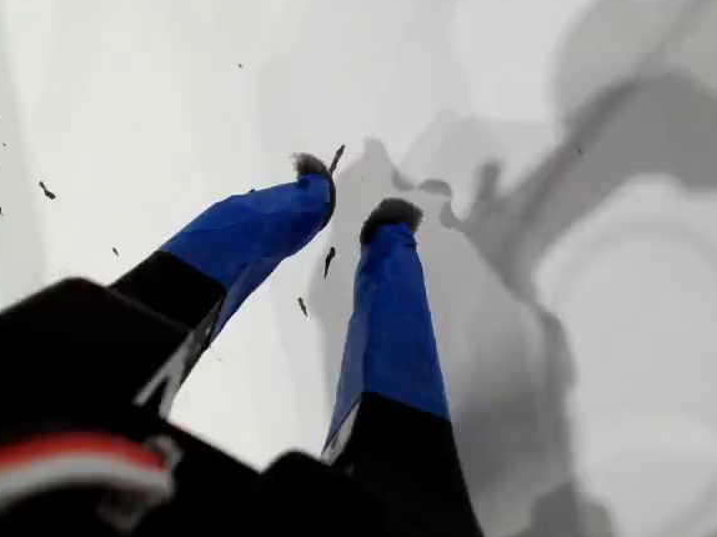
dist pixel (x=121, y=152) to pixel (x=665, y=19) (centimeters)? Just the number.
17.8

Could you tell me how far apart pixel (x=687, y=447) and pixel (x=663, y=453) really are (centimeters)? Just the number.
0.5

Can you tell if pixel (x=512, y=520) is more than 28cm away from the camera?
no

Tell me the distance between pixel (x=429, y=216) and pixel (x=517, y=503). I need it in centimeters. Just the number.
8.1

depth of pixel (x=663, y=453)
I need it in centimeters. Just the number.
14.3

